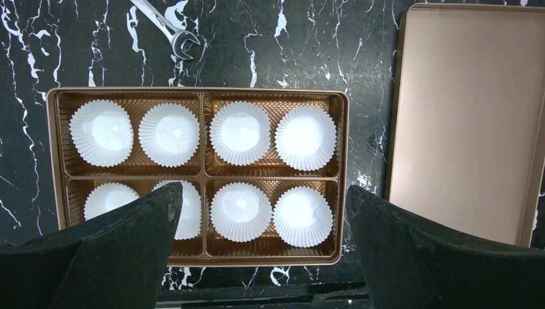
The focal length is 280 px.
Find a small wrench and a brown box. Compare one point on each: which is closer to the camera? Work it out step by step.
Small wrench: at (168, 29), depth ≈ 33.2 cm
Brown box: at (199, 92), depth ≈ 29.8 cm
Depths: 29.8 < 33.2
Closer to the camera: brown box
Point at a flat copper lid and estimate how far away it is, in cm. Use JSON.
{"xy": [469, 116], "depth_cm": 35.8}
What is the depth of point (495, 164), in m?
0.369
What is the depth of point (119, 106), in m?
0.318
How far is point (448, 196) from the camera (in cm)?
37.4
